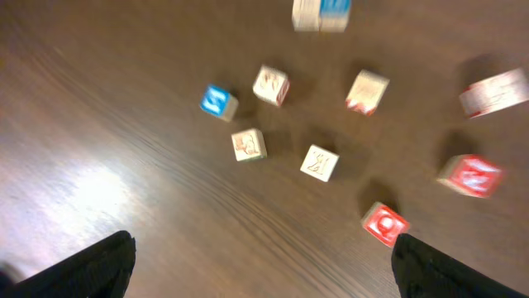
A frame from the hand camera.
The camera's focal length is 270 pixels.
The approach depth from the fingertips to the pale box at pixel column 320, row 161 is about 19.0 cm.
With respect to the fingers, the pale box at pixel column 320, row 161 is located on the right.
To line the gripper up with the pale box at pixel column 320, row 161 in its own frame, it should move 6.2 cm to the right and 6.4 cm down.
